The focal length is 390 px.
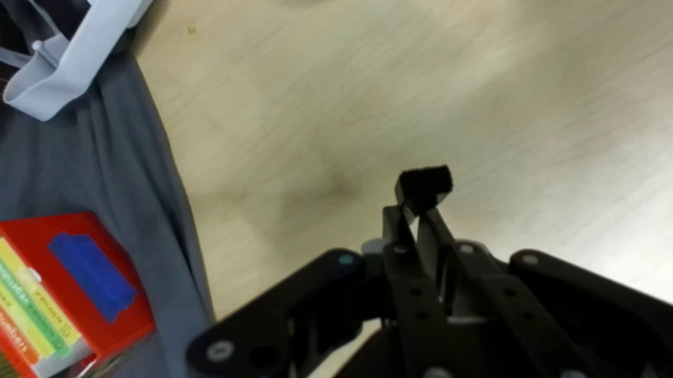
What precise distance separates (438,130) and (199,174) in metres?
0.223

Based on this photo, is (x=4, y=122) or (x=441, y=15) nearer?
(x=441, y=15)

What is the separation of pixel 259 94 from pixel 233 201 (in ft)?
0.335

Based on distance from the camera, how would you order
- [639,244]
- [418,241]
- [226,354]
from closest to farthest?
[226,354] → [418,241] → [639,244]

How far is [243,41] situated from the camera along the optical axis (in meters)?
0.358

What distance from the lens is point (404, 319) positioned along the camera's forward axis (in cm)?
8.7

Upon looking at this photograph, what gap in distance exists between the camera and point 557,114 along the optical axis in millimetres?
312

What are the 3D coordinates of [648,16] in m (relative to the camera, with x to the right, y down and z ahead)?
(0.237, -0.134, 0.297)

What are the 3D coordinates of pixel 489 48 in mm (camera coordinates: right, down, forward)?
(124, -117, 319)

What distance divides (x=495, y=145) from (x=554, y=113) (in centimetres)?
5.1

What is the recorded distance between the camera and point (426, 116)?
0.330 meters

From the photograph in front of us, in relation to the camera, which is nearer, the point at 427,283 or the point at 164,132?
the point at 427,283

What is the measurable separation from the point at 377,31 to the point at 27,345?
370 mm

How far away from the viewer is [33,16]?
0.348 m

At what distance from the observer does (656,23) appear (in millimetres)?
296

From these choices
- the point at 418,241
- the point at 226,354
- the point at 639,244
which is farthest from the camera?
the point at 639,244

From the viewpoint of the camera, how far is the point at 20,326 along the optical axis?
11.33 inches

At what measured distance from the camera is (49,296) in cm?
28.3

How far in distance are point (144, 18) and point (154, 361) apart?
332 millimetres

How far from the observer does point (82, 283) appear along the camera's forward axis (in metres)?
0.306

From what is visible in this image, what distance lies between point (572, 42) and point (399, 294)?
30.8cm

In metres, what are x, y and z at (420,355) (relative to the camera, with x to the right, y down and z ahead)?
(0.016, 0.032, 0.074)

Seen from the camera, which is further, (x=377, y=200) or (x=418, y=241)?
(x=377, y=200)
